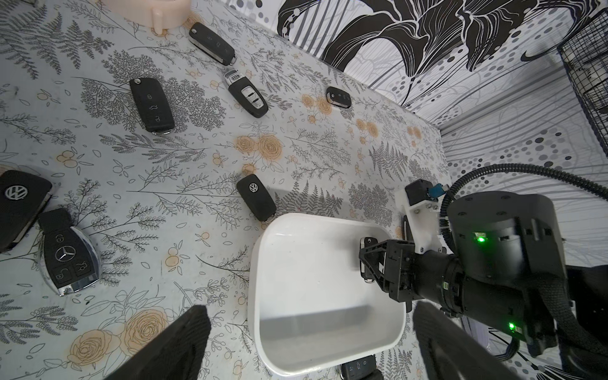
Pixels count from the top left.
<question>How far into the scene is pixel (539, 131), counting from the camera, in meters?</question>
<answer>0.595 meters</answer>
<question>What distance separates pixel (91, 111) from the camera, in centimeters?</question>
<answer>24.2 centimeters</answer>
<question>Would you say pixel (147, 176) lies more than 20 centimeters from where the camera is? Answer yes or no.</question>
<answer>yes</answer>
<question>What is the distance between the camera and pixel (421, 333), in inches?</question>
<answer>3.1 inches</answer>
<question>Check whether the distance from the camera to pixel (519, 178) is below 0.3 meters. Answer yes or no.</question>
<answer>no</answer>
